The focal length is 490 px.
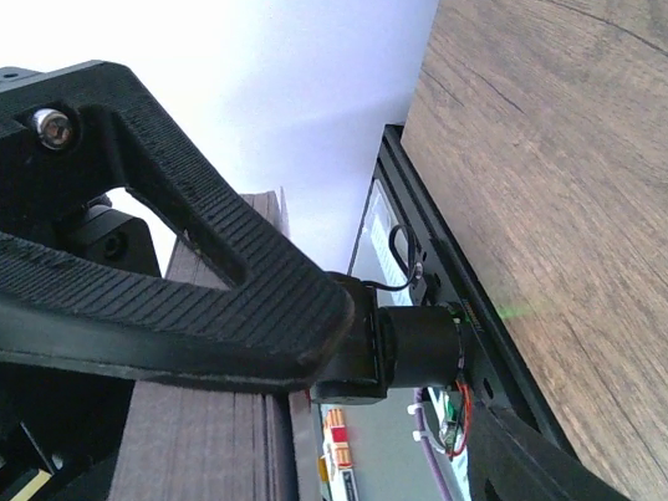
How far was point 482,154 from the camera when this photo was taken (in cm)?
36.9

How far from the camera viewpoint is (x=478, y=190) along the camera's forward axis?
0.371 m

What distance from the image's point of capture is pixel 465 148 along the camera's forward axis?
15.48 inches

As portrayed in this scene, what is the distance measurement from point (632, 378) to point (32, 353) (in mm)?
249

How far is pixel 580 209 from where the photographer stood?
26.5 centimetres

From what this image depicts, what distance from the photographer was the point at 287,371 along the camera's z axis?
0.059m

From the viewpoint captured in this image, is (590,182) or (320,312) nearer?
(320,312)

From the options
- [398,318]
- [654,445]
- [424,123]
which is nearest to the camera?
[654,445]

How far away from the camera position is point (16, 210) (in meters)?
0.082

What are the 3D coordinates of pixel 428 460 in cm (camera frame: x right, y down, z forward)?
(8.2, 18.3, 41.9)

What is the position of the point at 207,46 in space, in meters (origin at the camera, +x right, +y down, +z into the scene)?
(-0.133, -0.213, 0.506)

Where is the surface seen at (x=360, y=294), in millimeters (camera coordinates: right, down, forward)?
(19, 31, 346)

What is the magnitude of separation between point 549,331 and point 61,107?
27.8cm

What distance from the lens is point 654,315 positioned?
0.712ft

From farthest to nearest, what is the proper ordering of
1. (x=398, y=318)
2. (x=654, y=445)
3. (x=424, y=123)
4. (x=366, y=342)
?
(x=424, y=123), (x=398, y=318), (x=366, y=342), (x=654, y=445)

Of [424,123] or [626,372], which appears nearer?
[626,372]

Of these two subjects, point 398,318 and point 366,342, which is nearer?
point 366,342

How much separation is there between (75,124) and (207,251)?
0.117 ft

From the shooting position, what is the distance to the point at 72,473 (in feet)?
0.393

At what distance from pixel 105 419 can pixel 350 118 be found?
50.2cm

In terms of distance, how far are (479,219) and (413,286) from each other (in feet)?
0.357

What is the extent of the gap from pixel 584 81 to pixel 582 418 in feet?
0.599

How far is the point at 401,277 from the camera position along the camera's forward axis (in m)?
0.512
